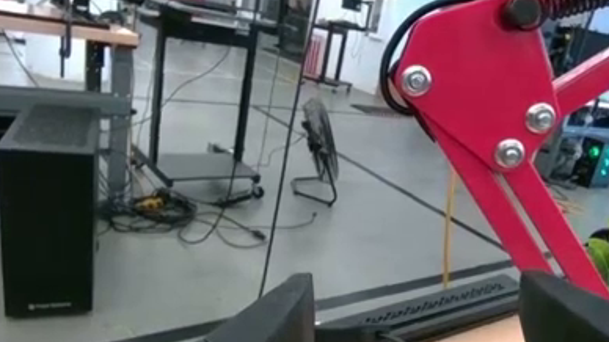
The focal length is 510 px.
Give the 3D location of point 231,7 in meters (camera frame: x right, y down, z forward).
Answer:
(-0.349, -0.810, 2.626)

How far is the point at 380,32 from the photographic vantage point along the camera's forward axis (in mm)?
5174

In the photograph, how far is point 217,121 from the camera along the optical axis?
3811mm

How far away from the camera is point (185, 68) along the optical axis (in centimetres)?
387.7

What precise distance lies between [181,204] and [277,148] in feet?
4.04

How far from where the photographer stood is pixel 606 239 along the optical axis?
15.59 inches

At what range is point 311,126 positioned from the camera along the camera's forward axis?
3113 millimetres

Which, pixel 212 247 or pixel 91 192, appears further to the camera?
pixel 212 247

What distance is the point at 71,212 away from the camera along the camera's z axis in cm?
160.6

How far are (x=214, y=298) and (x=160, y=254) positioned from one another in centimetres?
37.6

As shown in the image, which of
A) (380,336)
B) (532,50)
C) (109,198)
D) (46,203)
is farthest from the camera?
(109,198)

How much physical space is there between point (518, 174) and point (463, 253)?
267.1 cm

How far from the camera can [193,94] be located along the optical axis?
3.94 m

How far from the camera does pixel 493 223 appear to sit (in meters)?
0.16

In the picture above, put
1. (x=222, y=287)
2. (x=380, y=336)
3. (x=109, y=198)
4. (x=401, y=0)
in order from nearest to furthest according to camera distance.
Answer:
1. (x=380, y=336)
2. (x=222, y=287)
3. (x=109, y=198)
4. (x=401, y=0)

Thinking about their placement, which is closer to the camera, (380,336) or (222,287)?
(380,336)

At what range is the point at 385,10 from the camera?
16.785 feet

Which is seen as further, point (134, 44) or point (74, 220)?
point (134, 44)

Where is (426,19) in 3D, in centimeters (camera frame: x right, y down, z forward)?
(3.5, -4.3, 14.4)

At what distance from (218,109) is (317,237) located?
5.824ft

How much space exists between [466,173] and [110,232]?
230.3 cm

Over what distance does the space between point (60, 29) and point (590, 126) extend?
4131 millimetres

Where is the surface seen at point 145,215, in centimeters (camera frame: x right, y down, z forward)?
(-73.1, 21.3, 246.7)
